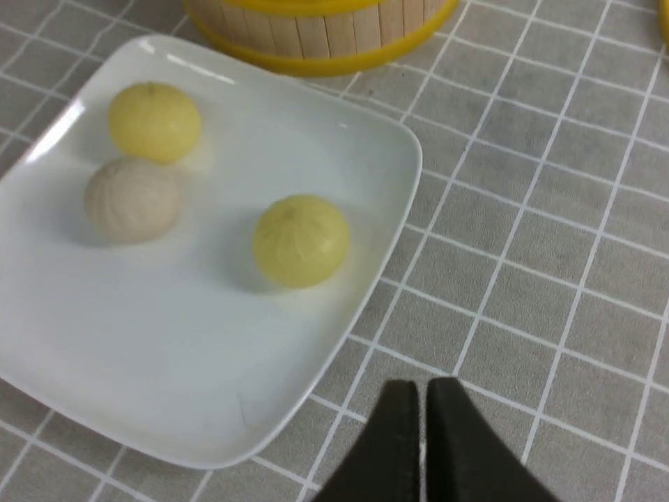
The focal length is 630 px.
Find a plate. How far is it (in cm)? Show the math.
Pixel: (143, 333)
Endpoints: (67, 416), (270, 74)
Size in the image = √((270 - 67)² + (416 - 74)²) = 398 px
True size ≈ 25.1 cm
Depth = focal length × true size / size in the image = 630 × 25.1 / 398 = 39.7 cm
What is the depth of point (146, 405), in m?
0.350
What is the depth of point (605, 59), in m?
0.463
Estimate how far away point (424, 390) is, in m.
0.324
